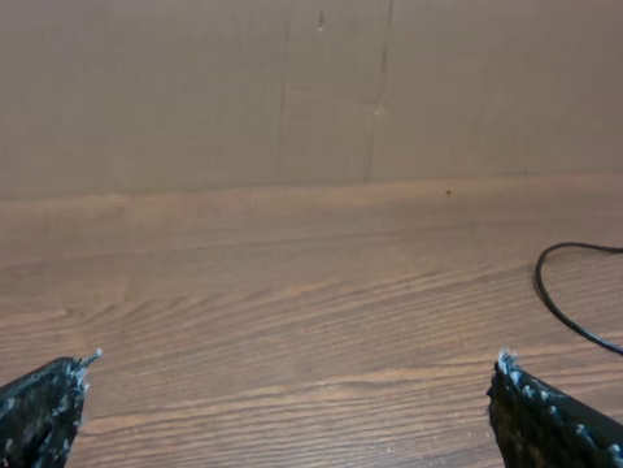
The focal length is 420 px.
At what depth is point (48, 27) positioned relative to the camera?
0.470 m

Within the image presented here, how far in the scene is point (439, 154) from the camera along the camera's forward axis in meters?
0.700

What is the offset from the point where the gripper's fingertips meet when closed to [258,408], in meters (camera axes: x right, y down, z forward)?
(-0.032, 0.088, 0.196)

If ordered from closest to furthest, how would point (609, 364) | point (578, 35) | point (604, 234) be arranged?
point (609, 364)
point (604, 234)
point (578, 35)

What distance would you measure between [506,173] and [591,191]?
131 millimetres

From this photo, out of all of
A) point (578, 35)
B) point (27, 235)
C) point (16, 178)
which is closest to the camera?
point (27, 235)

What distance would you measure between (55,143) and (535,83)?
28.39 inches

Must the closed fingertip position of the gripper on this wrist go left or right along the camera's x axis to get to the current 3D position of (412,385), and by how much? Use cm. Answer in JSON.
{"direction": "right", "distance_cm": 8.1}

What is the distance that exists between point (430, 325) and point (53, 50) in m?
0.517

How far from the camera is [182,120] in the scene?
1.838ft

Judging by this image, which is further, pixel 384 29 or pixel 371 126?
pixel 371 126

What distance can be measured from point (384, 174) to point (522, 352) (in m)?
0.385

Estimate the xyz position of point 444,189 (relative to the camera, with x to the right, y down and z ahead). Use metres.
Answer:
(0.209, -0.070, 0.673)

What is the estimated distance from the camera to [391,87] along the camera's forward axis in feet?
2.052

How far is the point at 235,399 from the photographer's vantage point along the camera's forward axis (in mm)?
296

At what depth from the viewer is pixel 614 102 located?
75.0 cm

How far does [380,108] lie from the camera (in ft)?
2.085

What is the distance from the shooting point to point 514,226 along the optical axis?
573mm

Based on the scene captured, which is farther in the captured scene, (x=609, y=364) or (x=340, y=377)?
(x=609, y=364)

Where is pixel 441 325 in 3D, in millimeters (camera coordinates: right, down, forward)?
(117, 83, 384)

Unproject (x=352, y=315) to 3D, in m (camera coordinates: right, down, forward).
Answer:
(0.037, 0.074, 0.387)

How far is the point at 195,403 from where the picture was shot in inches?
11.41

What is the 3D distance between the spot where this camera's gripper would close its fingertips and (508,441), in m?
0.048

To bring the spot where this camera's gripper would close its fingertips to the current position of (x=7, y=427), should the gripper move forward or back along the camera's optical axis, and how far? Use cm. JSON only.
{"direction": "back", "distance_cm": 2.7}

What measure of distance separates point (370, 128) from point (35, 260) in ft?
1.558

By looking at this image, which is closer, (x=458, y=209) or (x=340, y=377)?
(x=340, y=377)

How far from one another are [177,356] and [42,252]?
8.95 inches
